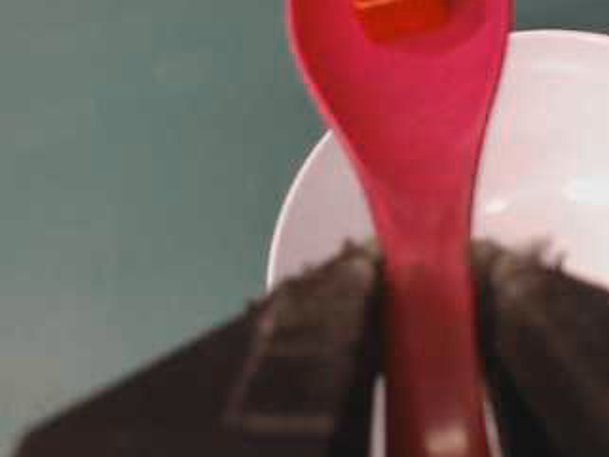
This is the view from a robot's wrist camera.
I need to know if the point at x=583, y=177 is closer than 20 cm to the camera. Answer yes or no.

no

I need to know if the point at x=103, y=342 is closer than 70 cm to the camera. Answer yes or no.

yes

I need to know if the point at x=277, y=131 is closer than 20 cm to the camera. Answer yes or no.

no

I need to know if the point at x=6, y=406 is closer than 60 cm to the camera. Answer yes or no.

yes

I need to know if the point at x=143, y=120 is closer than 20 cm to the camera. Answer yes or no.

no

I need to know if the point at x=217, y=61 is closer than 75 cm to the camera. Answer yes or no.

yes

